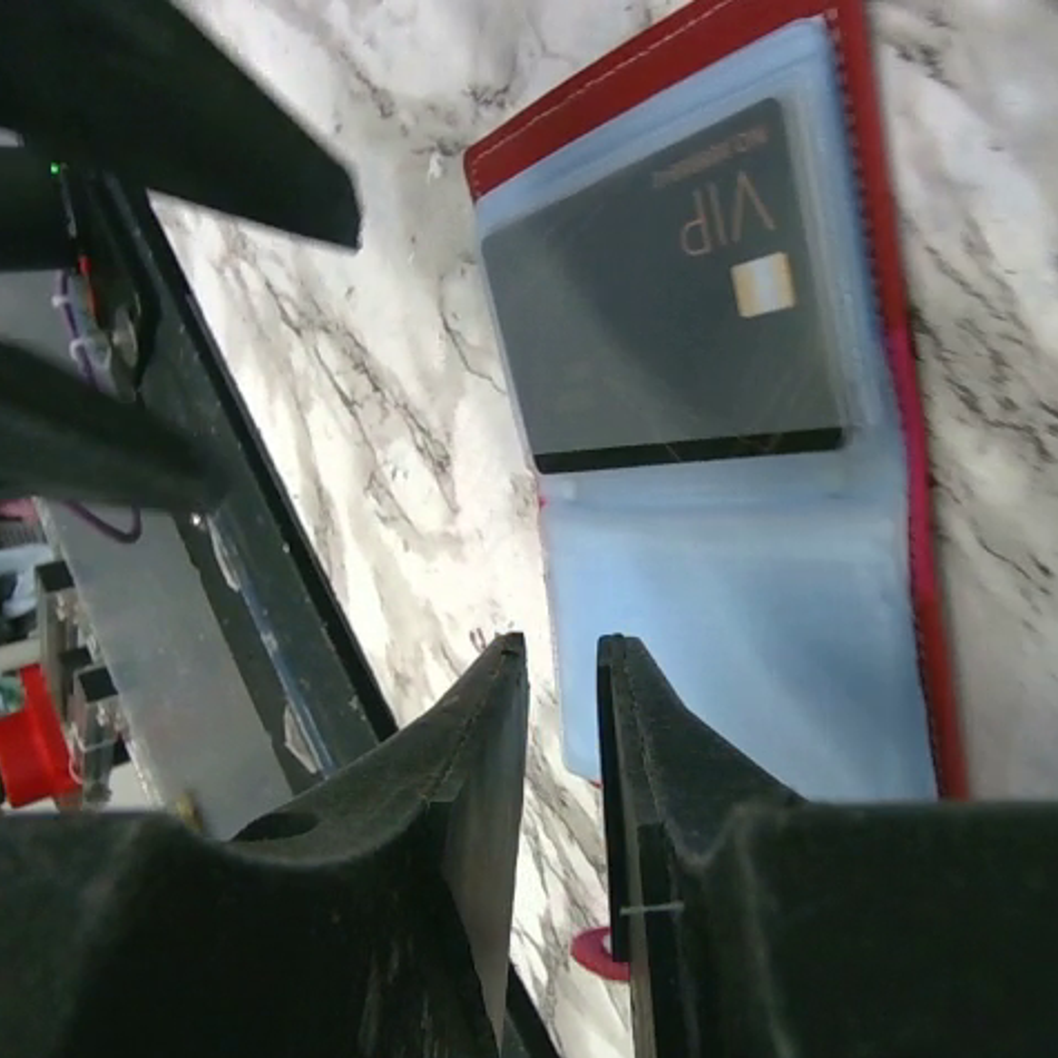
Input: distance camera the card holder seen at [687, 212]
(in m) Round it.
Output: 0.15 m
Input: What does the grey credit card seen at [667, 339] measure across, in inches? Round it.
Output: 2 in
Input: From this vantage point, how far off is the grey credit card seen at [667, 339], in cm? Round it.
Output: 16 cm
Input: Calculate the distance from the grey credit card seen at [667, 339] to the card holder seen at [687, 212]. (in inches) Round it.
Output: 1 in
